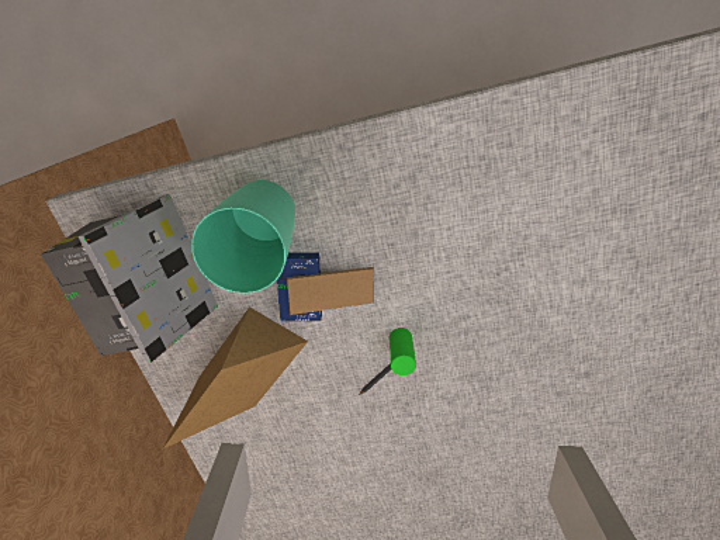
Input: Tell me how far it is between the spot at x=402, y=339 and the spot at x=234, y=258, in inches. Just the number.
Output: 9
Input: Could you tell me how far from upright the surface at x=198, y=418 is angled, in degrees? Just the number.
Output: 36
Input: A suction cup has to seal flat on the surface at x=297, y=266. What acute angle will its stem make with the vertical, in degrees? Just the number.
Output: 2
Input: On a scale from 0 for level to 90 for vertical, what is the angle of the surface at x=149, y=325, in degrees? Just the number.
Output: 66
